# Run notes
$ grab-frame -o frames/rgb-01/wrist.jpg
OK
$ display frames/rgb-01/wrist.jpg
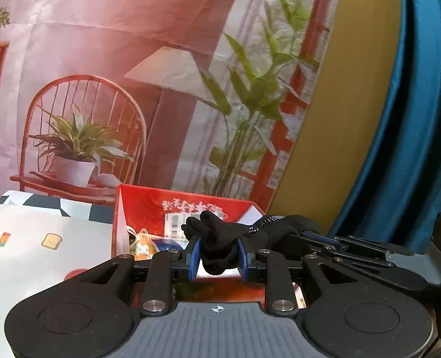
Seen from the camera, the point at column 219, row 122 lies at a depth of 67.4 centimetres.
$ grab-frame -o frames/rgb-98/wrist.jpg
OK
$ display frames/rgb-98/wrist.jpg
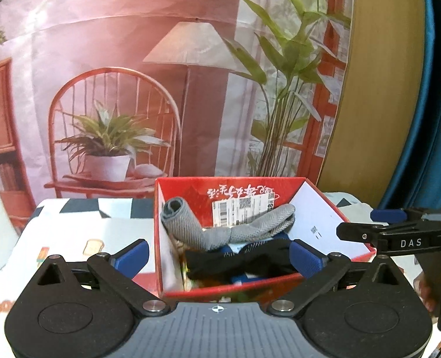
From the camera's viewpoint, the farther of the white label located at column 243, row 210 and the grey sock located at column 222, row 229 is the white label.
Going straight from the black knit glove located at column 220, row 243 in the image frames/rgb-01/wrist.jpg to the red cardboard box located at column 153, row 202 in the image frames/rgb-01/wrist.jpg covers 30.9 centimetres.
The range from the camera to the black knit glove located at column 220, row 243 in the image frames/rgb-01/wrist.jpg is 14.3 centimetres.
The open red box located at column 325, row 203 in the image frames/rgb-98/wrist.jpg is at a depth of 38.0 centimetres.
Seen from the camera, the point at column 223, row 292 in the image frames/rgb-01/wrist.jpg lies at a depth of 25.9 centimetres.
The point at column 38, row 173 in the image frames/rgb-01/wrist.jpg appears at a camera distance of 52.7 centimetres.
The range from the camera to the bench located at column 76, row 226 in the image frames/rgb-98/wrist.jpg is 40.4 centimetres.
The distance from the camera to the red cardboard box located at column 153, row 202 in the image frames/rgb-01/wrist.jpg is 42.1 centimetres.
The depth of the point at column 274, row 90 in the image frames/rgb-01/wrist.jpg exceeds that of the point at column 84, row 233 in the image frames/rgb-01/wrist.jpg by 28.7 centimetres.
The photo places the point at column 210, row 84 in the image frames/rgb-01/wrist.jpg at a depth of 61.2 centimetres.
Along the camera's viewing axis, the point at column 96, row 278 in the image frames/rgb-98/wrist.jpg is 7.2 centimetres out.
